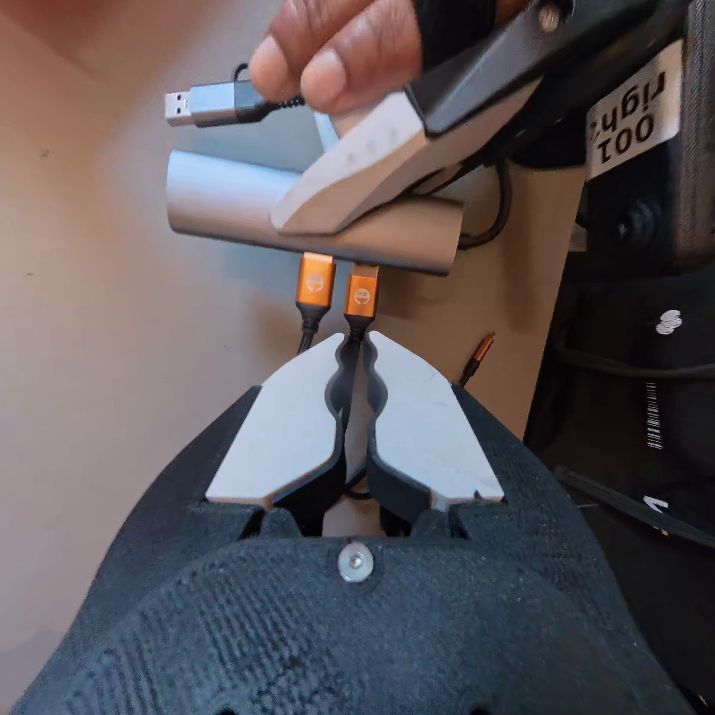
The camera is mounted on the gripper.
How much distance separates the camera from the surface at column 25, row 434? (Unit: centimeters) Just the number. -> 13.2
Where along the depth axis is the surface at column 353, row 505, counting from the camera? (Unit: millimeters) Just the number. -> 206
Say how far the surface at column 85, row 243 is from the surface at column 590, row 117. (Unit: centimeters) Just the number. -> 23.7
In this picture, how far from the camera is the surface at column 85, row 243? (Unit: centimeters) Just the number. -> 13.4
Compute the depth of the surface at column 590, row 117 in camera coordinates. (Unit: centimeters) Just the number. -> 13.9
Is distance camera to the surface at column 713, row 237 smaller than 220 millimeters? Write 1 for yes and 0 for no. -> 1
